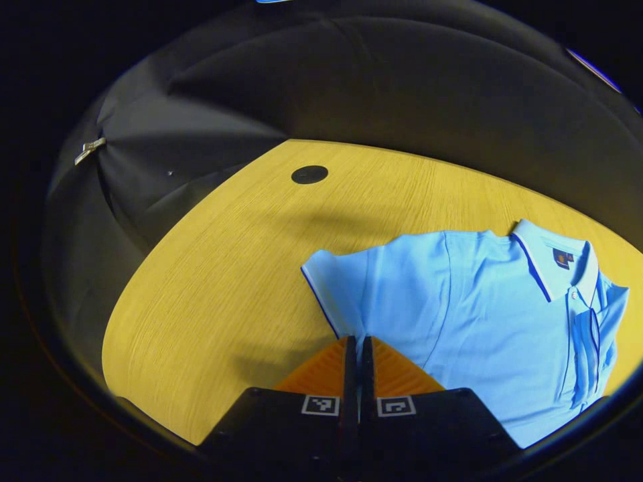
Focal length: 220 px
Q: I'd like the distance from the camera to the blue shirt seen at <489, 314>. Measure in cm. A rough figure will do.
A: Its depth is about 13 cm.
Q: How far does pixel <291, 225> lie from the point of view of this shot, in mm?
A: Depth: 233 mm.
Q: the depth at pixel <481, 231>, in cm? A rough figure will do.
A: That's 18 cm.
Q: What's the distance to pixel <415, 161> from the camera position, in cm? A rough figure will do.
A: Roughly 29 cm.
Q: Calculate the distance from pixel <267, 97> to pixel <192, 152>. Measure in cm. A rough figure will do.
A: Close to 20 cm.
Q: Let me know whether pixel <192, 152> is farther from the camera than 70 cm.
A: Nope
